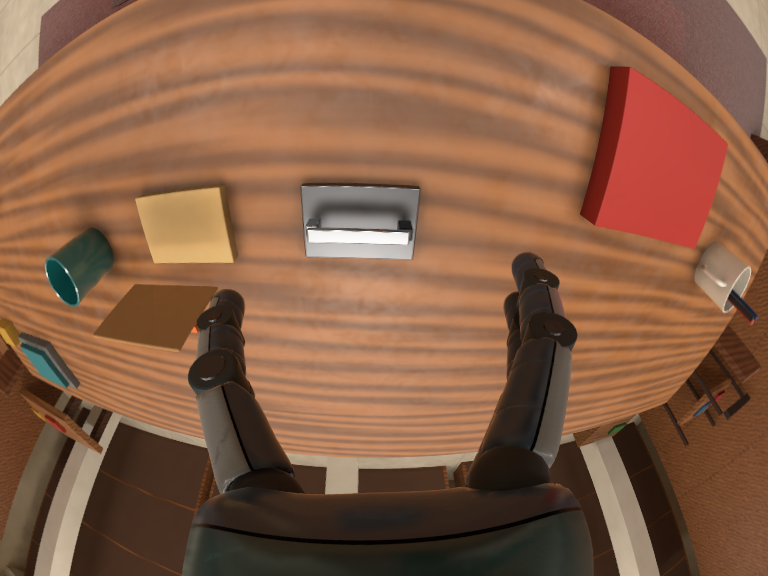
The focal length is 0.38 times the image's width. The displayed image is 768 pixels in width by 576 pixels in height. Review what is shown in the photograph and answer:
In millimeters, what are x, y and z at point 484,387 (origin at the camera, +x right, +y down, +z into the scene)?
(200, 198, 538)

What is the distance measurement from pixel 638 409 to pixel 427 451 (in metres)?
0.862

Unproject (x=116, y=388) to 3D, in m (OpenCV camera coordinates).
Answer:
(-0.781, 0.293, 0.569)

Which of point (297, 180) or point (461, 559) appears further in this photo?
point (297, 180)

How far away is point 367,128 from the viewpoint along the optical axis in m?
0.272

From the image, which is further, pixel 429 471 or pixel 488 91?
pixel 429 471

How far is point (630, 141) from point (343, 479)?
2594mm

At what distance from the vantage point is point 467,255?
364 millimetres

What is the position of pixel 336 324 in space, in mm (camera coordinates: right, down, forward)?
(-70, 54, 425)

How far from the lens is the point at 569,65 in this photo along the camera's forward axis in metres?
0.217

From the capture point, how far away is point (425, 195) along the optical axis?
1.039 ft

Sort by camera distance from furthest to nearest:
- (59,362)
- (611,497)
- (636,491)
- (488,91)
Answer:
1. (636,491)
2. (611,497)
3. (59,362)
4. (488,91)

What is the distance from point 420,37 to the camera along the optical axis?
21.4 centimetres

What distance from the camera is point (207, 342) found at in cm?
8.4

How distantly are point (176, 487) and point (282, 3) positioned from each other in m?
3.749

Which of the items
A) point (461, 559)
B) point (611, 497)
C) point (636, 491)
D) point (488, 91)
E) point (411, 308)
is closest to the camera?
point (461, 559)

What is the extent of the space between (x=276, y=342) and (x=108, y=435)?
354.0 centimetres

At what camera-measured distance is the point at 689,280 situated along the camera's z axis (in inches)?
15.88

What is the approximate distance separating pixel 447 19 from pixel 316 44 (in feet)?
0.437

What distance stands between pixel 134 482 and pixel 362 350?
3.805 meters

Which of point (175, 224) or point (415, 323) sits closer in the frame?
point (175, 224)

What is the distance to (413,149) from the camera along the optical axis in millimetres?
286

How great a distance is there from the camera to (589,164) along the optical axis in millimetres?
287
